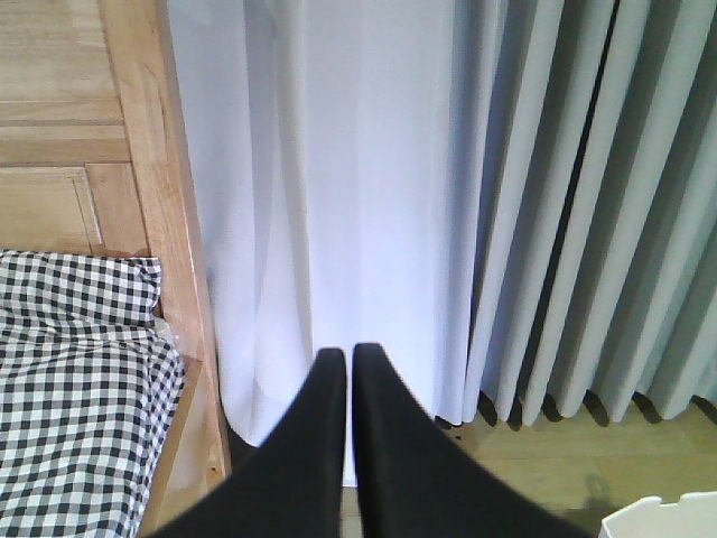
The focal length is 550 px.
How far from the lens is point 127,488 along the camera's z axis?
594 millimetres

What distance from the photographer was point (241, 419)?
0.996 meters

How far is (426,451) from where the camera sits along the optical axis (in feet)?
0.251

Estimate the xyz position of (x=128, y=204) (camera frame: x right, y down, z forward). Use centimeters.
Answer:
(-31.2, -6.0, 79.4)

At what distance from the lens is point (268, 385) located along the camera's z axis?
99.5 cm

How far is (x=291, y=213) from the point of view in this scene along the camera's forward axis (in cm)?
88.9

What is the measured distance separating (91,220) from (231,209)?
0.698 ft

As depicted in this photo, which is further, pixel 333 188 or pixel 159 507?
pixel 333 188

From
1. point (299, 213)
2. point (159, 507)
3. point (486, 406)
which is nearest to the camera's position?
point (159, 507)

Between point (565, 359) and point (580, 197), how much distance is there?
43.5 cm

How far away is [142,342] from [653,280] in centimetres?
97.7

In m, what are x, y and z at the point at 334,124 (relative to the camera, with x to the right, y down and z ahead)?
(-0.020, -0.184, 0.844)

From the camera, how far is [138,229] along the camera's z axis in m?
0.813

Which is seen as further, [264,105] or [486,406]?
[486,406]

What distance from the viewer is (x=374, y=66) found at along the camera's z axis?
831 millimetres

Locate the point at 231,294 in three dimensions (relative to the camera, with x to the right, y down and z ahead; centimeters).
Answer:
(-19.9, 8.3, 95.5)

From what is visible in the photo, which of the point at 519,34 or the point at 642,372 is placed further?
the point at 642,372

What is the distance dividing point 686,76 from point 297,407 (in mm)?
1067

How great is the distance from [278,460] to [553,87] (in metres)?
1.016

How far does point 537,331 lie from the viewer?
119.6 cm

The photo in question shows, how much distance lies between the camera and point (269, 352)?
3.235 ft

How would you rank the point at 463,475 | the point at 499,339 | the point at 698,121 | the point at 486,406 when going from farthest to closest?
the point at 486,406 > the point at 499,339 > the point at 698,121 > the point at 463,475

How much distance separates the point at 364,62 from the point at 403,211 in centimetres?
24.3
